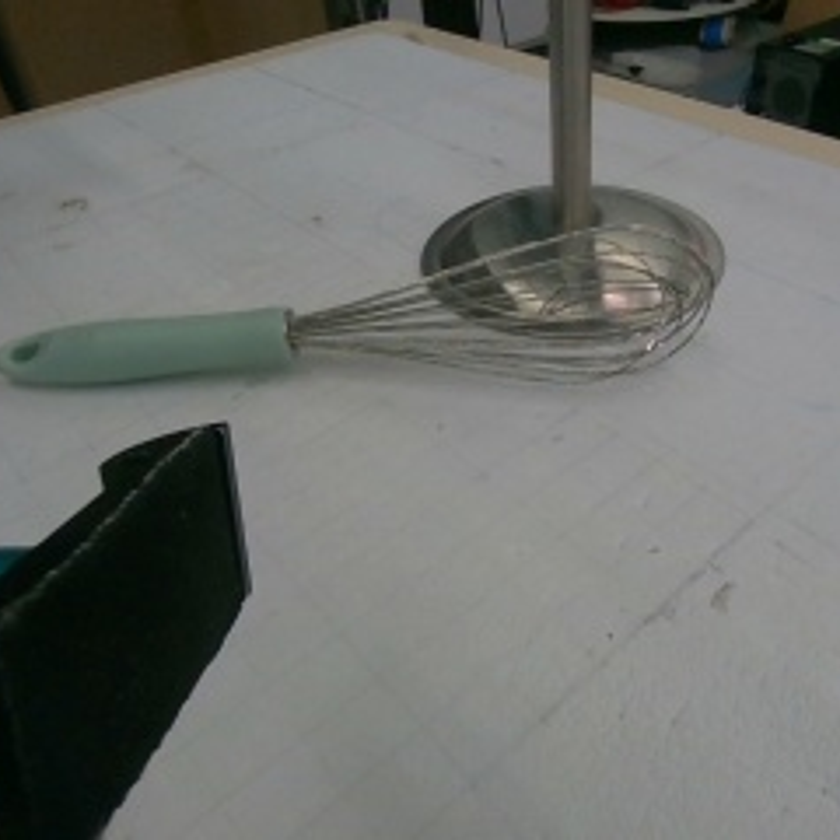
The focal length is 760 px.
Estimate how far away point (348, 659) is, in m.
0.213
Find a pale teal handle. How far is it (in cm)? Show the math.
Position in the image: (110, 351)
Opposite edges: (140, 318), (145, 374)
Apparent span = √((145 - 140)² + (374 - 318)²) = 56 px
True span ≈ 2.2 cm
Depth = focal length × true span / apparent span = 760 × 2.2 / 56 = 29.9 cm
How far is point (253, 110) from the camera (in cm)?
56.1
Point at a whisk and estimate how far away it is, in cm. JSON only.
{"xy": [575, 306], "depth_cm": 33.5}
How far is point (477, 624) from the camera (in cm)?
22.0
